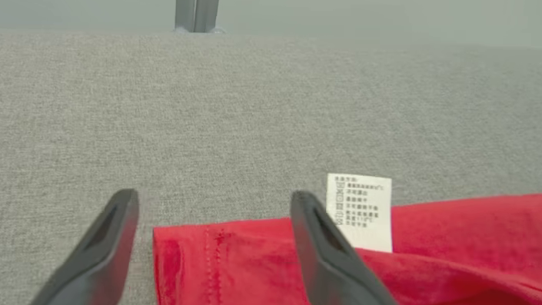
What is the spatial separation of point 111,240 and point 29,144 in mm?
146

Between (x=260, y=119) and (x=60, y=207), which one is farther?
(x=260, y=119)

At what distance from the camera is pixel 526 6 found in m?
0.90

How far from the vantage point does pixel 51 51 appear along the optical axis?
27.2cm

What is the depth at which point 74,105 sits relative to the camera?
0.714 ft

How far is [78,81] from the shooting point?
0.24 metres

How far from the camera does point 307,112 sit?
0.26 metres

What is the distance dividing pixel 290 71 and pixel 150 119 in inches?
5.17

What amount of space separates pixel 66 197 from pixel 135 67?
0.13 metres

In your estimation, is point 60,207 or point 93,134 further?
point 93,134

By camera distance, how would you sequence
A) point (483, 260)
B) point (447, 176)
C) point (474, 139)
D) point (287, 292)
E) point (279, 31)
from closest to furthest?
point (287, 292) → point (483, 260) → point (447, 176) → point (474, 139) → point (279, 31)

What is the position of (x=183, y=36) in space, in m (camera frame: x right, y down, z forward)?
(-0.079, -0.106, 0.340)

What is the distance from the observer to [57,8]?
55.9 centimetres

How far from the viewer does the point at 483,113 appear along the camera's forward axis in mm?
313

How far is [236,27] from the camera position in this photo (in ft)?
2.29

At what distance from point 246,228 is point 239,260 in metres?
0.02

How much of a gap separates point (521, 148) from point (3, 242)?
31.8cm

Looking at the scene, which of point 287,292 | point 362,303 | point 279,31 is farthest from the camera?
point 279,31

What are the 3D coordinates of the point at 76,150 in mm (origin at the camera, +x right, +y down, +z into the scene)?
(-104, -2, 188)

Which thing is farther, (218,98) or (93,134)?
(218,98)

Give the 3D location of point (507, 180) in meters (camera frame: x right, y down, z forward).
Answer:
(0.141, 0.017, 0.248)

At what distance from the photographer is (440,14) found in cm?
83.3

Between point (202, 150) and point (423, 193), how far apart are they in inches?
4.85
